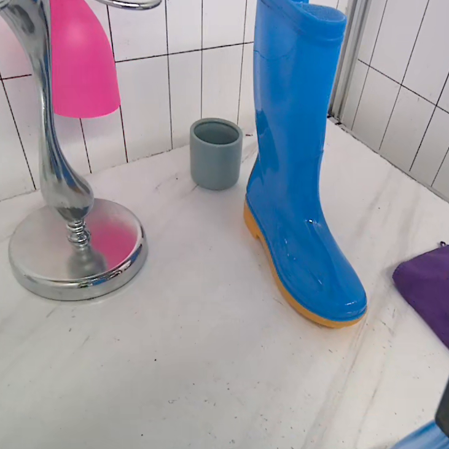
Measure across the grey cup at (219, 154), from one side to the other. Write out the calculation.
Real span ≈ 7.2 cm
Edge pixels: (190, 152), (242, 156)
Span in the image = √((242 − 190)² + (156 − 152)²) = 52 px
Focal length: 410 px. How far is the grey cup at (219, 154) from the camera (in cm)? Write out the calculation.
Distance from the camera = focal length × real span / span in the image = 410 × 7.2 / 52 = 56.8 cm
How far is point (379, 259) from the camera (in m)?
0.566
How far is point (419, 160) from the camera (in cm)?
76.4
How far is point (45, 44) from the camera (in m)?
0.336
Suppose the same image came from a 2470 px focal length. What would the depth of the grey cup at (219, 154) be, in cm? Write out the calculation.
Distance from the camera = focal length × real span / span in the image = 2470 × 7.2 / 52 = 342.0 cm
